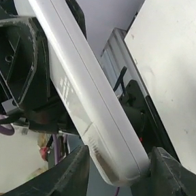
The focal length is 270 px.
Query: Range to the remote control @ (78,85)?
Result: Around 13 centimeters.
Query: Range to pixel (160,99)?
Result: Around 47 centimeters.
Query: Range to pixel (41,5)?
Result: Around 13 centimeters.
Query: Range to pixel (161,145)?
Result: Around 44 centimeters.
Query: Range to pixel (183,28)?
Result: Around 45 centimeters.
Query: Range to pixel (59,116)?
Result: Around 33 centimeters.
